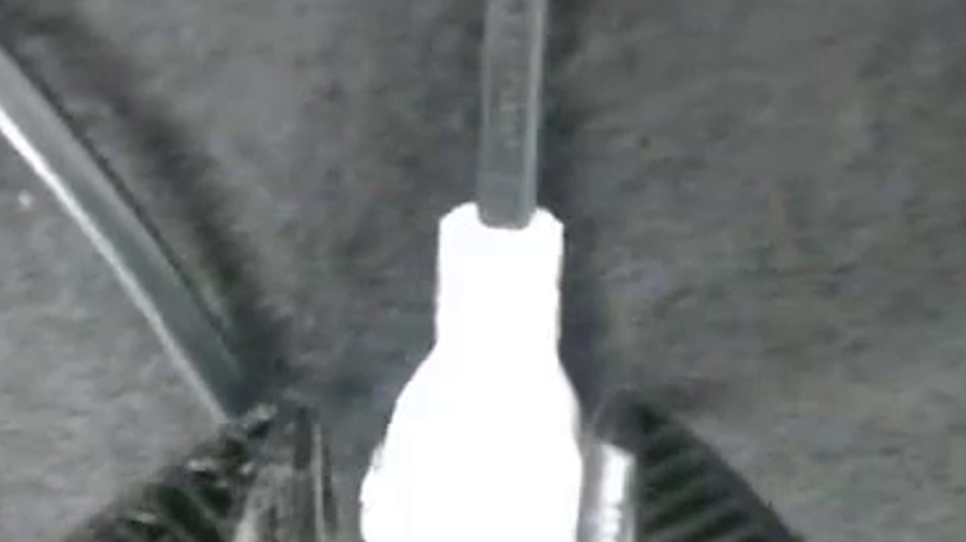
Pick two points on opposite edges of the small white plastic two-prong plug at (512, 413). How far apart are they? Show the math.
Actual size ≈ 1.8 cm
Edge pixels: (393, 413), (577, 413)
Size in the image = 577 − 393 = 184 px
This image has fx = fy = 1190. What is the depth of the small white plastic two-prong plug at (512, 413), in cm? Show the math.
Distance = focal length × actual size / size in the image = 1190 × 1.8 / 184 = 11.6 cm
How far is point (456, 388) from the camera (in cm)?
11.2
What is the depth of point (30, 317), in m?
0.119
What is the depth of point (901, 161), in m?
0.107
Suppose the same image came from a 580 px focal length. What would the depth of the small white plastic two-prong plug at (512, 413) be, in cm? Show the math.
Distance = focal length × actual size / size in the image = 580 × 1.8 / 184 = 5.7 cm
